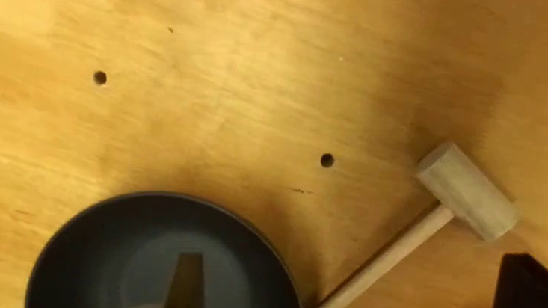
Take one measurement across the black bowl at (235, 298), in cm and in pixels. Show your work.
Actual size ≈ 15.5 cm
Opposite edges: (43, 252), (298, 299)
Size in pixels = √((298 − 43)² + (299 − 252)²) = 259 px
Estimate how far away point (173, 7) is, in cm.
35.2
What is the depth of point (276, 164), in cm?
36.6
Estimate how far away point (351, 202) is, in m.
0.37
